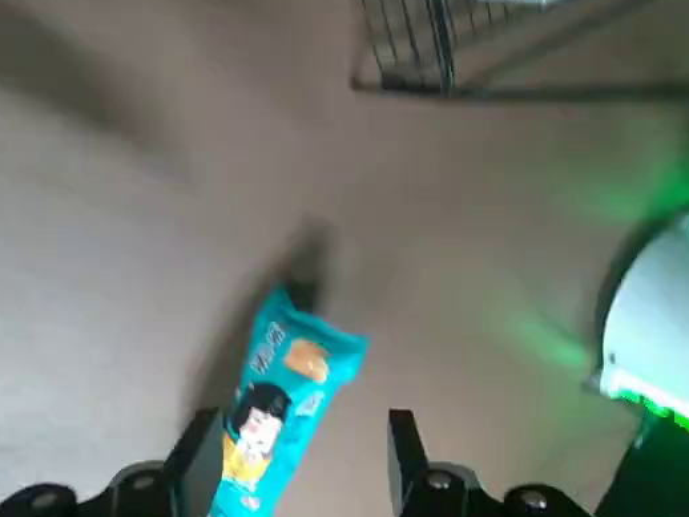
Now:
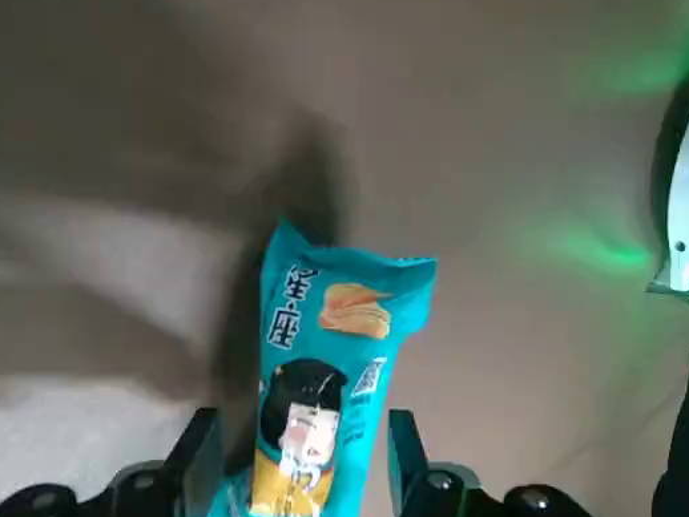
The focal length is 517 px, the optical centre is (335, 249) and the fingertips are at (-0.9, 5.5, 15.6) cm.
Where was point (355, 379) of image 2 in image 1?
[298, 403]
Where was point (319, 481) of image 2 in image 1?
[260, 462]
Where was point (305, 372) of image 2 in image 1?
[266, 391]
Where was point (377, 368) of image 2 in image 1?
[316, 400]
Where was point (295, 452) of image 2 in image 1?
[249, 439]
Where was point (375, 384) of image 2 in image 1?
[314, 410]
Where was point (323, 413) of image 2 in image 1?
[272, 419]
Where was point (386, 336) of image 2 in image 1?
[323, 381]
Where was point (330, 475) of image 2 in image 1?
[268, 459]
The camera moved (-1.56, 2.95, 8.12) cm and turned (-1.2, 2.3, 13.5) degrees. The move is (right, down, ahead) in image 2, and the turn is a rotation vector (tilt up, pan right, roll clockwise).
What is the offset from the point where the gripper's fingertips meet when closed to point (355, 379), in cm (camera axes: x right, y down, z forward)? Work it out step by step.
Same point in image 1: (298, 403)
Lens distortion: small
With the camera's turn undone = (298, 403) rotated by (1.2, -2.3, -13.5) degrees = (313, 398)
Disparity in x = 313 - 355 = -42 px
Pixels from centre = 313 - 335 = -22 px
Depth = (focal length * move right - pixels from centre * move ahead) / disparity = (517 * (-1.56) - (-22) * 8.12) / (-42) = (-806.52 - (-178.64)) / (-42) = -627.88 / (-42) = 14.9 cm
Right of the camera = (x - centre x) * depth / focal length = (355 - 335) * 14.9 / 517 = 0.6 cm
Down from the camera = (y - centre y) * depth / focal length = (379 - 249) * 14.9 / 517 = 3.7 cm
From the fingertips = (right, down, depth) - fingertips = (0.6, 3.7, 14.9) - (-0.9, 5.5, 15.6) = (1.5, -1.8, -0.7) cm
Would the fingertips close on that exact spot? maybe
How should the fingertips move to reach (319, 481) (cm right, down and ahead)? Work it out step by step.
Same point in image 1: (260, 462)
Lens distortion: small
With the camera's turn undone = (260, 462) rotated by (1.2, -2.3, -13.5) degrees = (290, 464)
Disparity in x = 290 - 319 = -29 px
Pixels from centre = 290 - 335 = -45 px
Depth = (focal length * move right - pixels from centre * move ahead) / disparity = (517 * (-1.56) - (-45) * 8.12) / (-29) = (-806.52 - (-365.4)) / (-29) = -441.12 / (-29) = 15.2 cm
Right of the camera = (x - centre x) * depth / focal length = (319 - 335) * 15.2 / 517 = -0.5 cm
Down from the camera = (y - centre y) * depth / focal length = (481 - 249) * 15.2 / 517 = 6.8 cm
From the fingertips = (right, down, depth) - fingertips = (-0.5, 6.8, 15.2) - (-0.9, 5.5, 15.6) = (0.4, 1.3, -0.4) cm
Would the fingertips close on that exact spot? maybe
